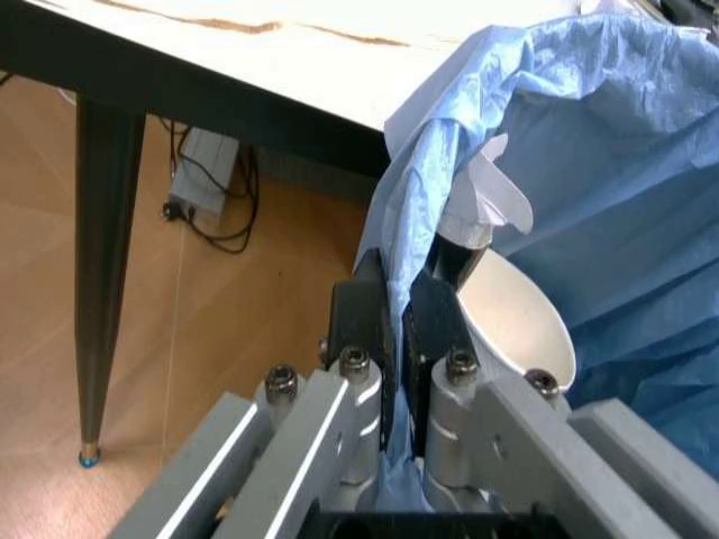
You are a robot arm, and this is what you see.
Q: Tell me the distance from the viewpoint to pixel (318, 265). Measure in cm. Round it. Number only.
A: 113
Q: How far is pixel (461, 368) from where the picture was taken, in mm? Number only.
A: 89
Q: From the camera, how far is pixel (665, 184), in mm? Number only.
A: 182
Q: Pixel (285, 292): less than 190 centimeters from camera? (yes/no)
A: Yes
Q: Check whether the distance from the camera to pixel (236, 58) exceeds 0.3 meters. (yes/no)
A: No
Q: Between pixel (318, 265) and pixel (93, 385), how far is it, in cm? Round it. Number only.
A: 68
